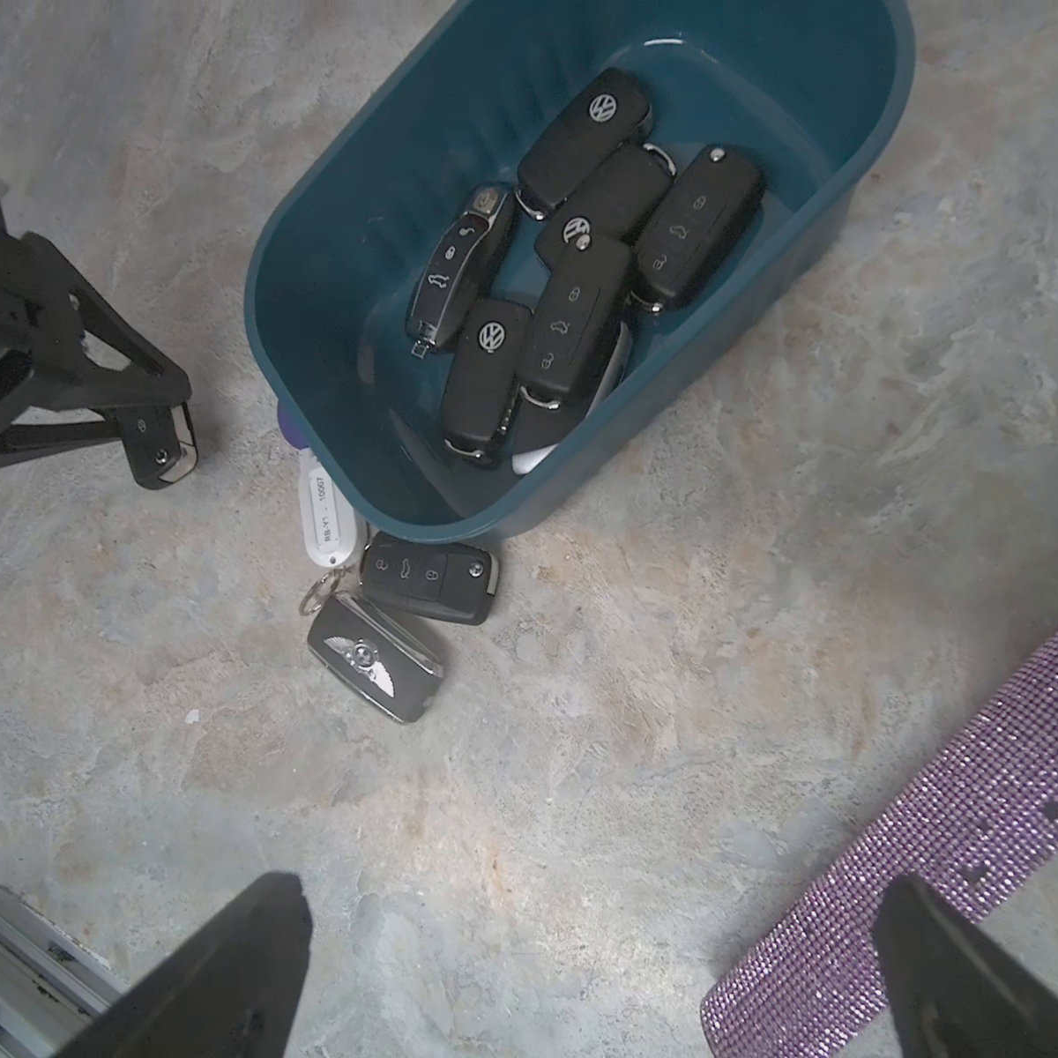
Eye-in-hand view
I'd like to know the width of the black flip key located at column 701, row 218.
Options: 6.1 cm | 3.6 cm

3.6 cm

